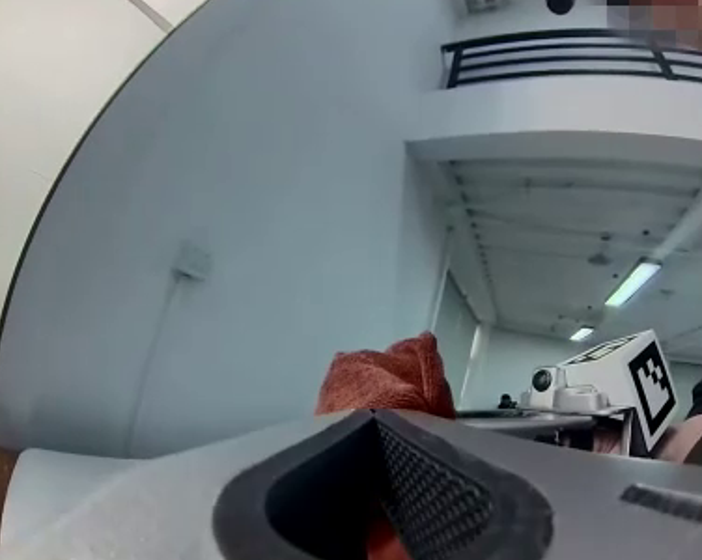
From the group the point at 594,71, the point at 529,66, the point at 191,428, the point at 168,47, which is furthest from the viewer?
the point at 529,66

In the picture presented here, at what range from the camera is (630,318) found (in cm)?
275.5

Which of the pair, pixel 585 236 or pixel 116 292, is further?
pixel 585 236

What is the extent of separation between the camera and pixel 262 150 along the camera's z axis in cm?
79.1

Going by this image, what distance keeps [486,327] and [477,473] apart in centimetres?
514.7

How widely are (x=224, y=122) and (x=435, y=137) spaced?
107.7 cm

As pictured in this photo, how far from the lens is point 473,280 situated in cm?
313.2

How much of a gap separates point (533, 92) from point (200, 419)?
195.3 cm

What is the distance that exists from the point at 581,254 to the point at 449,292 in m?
1.39

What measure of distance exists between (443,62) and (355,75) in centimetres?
123.1

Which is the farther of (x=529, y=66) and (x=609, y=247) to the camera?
(x=609, y=247)

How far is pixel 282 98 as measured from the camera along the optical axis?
0.81m

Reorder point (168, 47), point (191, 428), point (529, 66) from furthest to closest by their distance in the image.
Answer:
point (529, 66) > point (191, 428) > point (168, 47)

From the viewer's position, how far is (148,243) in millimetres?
587

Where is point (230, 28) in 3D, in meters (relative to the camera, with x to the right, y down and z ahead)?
(-0.359, -0.718, 0.615)

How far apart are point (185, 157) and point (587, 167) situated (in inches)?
79.00

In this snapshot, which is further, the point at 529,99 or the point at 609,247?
the point at 609,247

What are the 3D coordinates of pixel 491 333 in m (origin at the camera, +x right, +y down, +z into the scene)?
(2.469, 0.955, 4.575)

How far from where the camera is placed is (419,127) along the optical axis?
1402 mm

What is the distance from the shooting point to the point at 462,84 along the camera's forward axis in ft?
5.13

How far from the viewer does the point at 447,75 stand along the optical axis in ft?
5.68

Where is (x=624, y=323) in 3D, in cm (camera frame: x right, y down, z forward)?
(385.4, 65.8, 296.8)

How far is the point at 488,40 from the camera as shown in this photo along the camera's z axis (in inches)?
59.92
